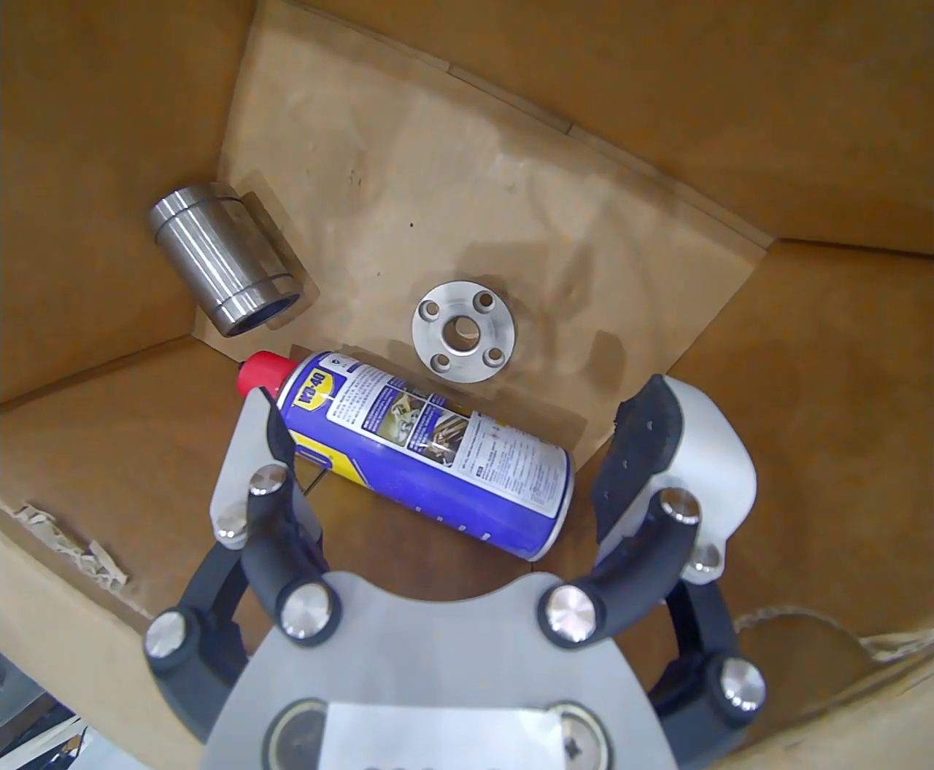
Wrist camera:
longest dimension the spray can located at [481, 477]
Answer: About 19.4 centimetres
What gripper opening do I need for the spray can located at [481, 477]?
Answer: About 5.9 centimetres
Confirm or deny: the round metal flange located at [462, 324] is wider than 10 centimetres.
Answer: Nope
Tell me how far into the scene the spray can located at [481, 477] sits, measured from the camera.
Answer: About 17.4 centimetres
